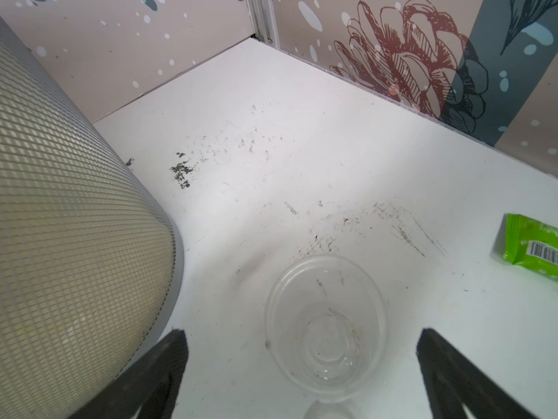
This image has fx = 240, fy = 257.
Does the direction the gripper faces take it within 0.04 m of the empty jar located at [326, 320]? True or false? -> false
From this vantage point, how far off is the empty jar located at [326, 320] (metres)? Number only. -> 0.205
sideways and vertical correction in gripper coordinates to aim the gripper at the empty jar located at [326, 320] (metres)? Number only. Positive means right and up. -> (0.020, -0.086)
